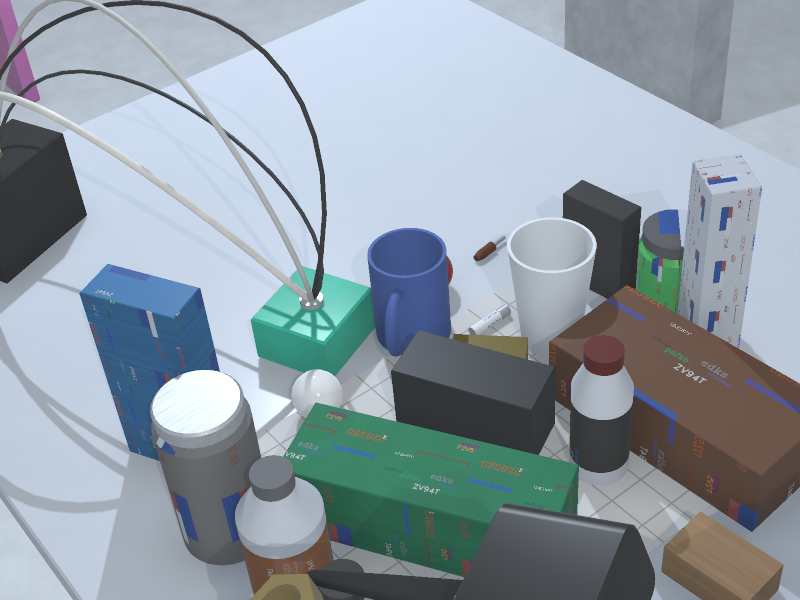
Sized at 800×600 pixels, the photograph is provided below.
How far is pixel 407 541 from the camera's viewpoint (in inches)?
36.14

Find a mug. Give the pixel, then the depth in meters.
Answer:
(409, 293), 1.056 meters

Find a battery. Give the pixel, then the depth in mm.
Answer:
(490, 320), 1118 mm

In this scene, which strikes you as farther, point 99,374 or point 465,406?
point 99,374

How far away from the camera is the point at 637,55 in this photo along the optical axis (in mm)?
2404

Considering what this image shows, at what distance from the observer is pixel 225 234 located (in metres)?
1.041

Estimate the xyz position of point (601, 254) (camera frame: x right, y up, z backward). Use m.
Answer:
(0.180, 0.041, -1.115)

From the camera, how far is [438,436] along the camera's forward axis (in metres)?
0.933

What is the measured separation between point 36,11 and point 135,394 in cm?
36.3

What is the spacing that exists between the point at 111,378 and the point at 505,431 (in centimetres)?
31.3

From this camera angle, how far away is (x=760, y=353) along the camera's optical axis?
1075 millimetres

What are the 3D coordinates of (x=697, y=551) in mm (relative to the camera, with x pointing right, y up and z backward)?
(212, -179, -888)

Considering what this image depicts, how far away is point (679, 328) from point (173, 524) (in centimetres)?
43.5

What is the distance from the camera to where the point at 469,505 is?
882 millimetres

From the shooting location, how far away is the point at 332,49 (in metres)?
1.524

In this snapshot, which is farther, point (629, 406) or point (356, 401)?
point (356, 401)

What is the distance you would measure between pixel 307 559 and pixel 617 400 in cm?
25.5

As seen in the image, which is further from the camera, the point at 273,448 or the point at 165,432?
the point at 273,448

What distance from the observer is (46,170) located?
122.6 cm
